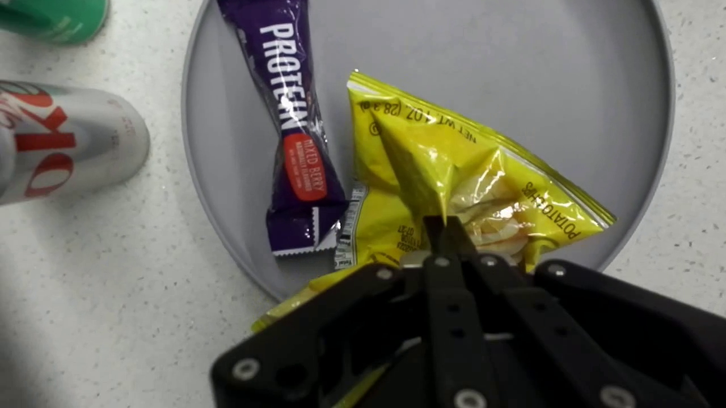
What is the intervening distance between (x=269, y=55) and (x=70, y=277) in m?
0.208

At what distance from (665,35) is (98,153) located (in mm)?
292

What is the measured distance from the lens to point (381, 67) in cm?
23.5

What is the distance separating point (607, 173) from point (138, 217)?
0.286 m

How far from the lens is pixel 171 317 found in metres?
0.278

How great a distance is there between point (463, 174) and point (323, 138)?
0.319 ft

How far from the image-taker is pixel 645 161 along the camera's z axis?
22.4 centimetres

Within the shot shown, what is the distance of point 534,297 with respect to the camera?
0.099 metres

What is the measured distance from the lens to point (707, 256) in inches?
9.49

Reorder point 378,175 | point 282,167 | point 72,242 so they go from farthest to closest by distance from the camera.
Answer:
1. point 72,242
2. point 282,167
3. point 378,175

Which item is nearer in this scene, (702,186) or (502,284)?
(502,284)

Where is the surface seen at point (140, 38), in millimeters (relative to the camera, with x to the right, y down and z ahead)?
(-136, -96, 248)

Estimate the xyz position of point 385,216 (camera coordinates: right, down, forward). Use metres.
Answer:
(0.008, 0.008, 0.183)

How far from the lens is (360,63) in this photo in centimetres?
23.6

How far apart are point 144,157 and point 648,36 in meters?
0.290

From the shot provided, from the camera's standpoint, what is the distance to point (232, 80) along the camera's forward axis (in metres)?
0.241

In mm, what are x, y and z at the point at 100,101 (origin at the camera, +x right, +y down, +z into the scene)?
(-145, -53, 225)

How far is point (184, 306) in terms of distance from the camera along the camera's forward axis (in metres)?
0.276

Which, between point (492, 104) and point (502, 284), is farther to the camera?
point (492, 104)

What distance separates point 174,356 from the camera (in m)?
0.283

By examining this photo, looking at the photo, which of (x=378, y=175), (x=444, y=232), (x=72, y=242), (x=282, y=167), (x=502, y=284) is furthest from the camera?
(x=72, y=242)

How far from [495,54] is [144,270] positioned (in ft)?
0.842

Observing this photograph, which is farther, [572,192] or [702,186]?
[702,186]
